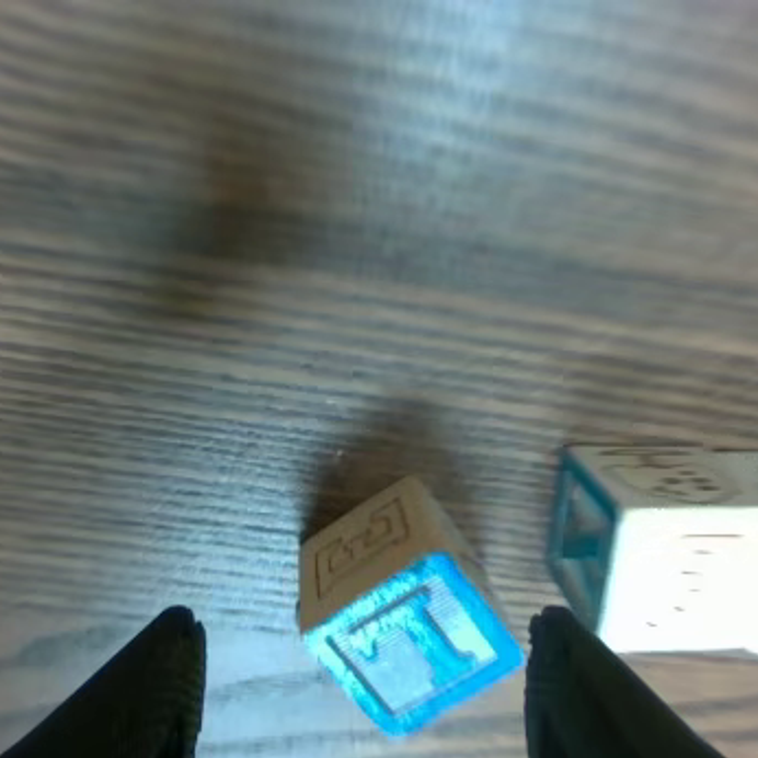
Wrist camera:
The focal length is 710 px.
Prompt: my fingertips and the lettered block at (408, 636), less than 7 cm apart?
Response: Yep.

